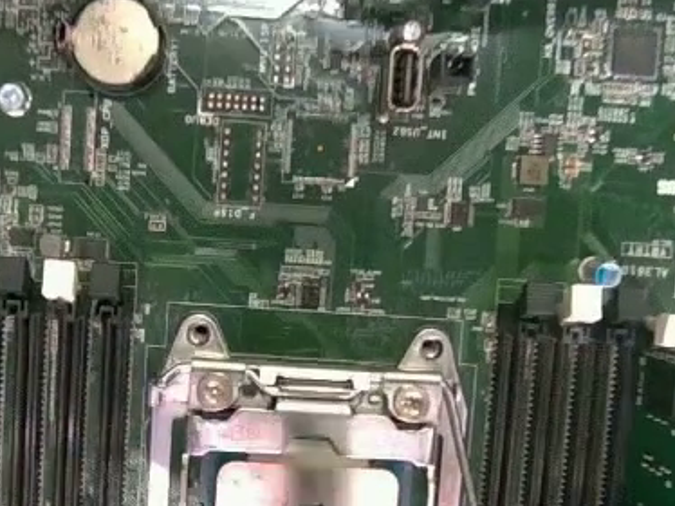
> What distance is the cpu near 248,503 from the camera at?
About 0.165m
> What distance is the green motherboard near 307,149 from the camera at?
About 0.172m
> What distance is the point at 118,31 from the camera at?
About 0.160m
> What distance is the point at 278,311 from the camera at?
About 0.173m
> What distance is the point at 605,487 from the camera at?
About 0.179m
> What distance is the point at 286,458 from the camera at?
About 0.167m
